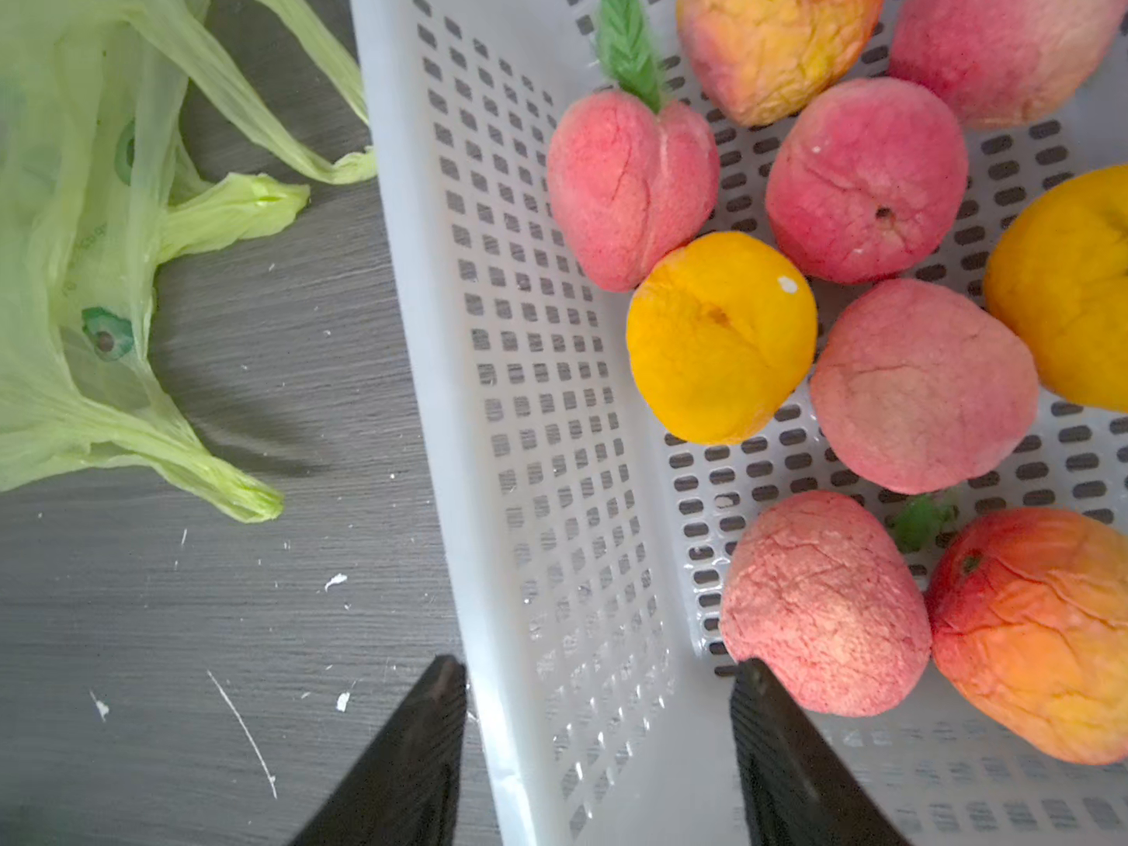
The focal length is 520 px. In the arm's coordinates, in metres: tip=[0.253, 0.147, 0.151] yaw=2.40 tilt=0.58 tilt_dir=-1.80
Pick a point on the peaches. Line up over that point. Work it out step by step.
Peaches: at (822, 598)
Going straight down, the gripper lands at: (714, 522)
Error right in the picture ≈ 0.039 m
Error up in the picture ≈ -0.007 m
Picture right, in the arm's axes = (cos(yaw), sin(yaw)) = (cos(2.40), sin(2.40)) = (-0.737, 0.675)
Picture up, in the arm's axes = (-sin(yaw), cos(yaw)) = (-0.675, -0.737)
Move = error right × picture right + error up × picture up = 0.039 × (-0.737, 0.675) + (-0.007) × (-0.675, -0.737) = (-0.024, 0.031) m
New position = tip + move = (0.253, 0.147) + (-0.024, 0.031) = (0.229, 0.178) m
Length of the move = √((-0.024)² + 0.031²) = 0.039 m
Lined up to begin with (within 0.02 m)? 0.039 ≥ 0.02, so no
